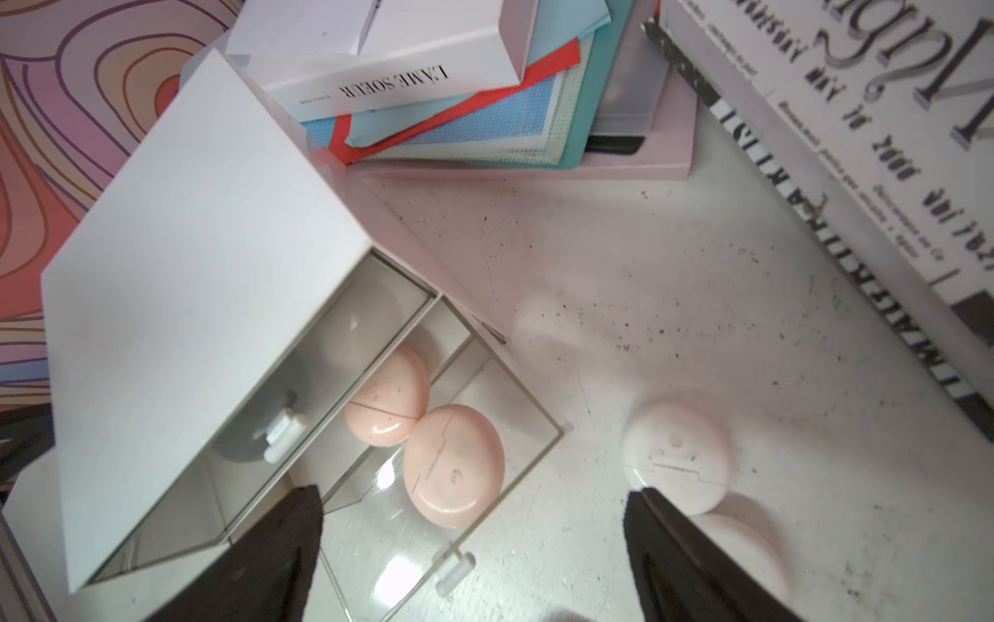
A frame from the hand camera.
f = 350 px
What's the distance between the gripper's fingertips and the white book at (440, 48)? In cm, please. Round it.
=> 25 cm from the fingertips.
